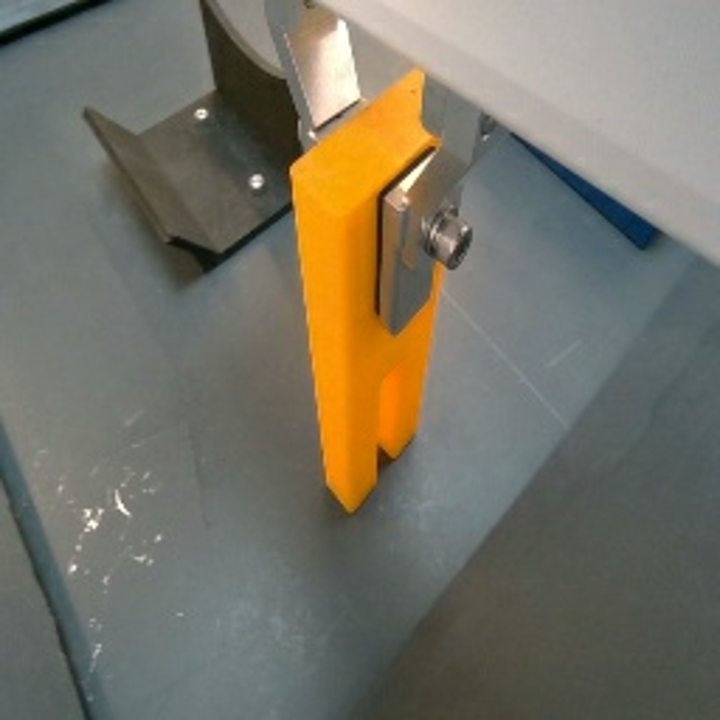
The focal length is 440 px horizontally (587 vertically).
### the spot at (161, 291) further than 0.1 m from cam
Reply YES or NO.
YES

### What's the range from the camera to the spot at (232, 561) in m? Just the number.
0.218

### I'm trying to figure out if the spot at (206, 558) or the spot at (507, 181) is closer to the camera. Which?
spot at (206, 558)

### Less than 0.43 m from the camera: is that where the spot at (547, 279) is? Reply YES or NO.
YES

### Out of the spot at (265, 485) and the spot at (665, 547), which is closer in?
spot at (665, 547)

